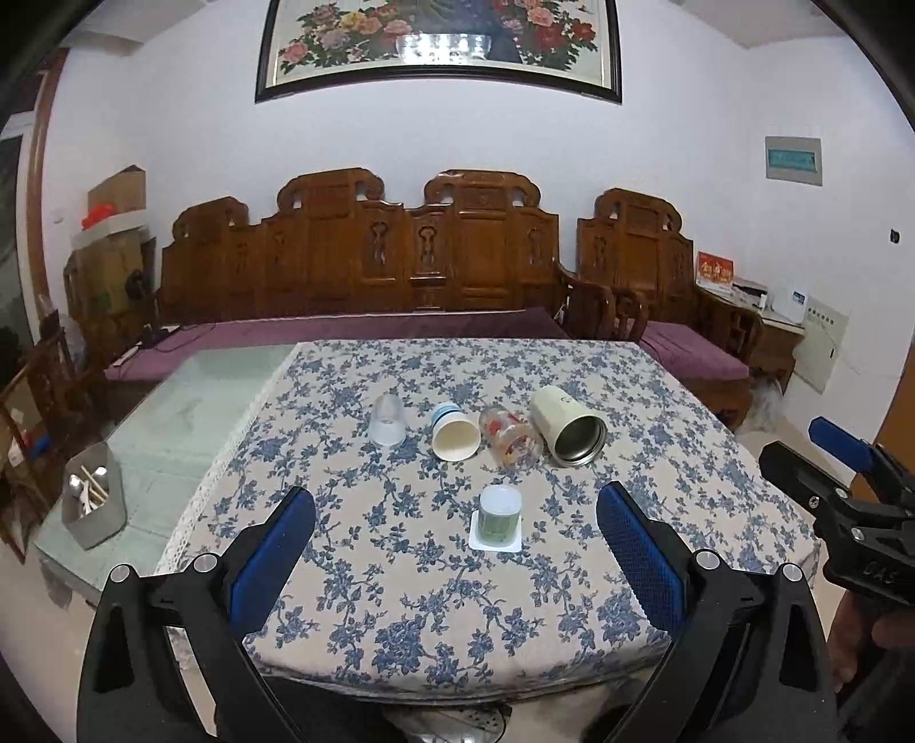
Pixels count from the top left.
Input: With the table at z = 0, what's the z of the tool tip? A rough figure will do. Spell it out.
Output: Twenty-six centimetres
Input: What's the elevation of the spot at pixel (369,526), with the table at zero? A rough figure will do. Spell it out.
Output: Zero centimetres
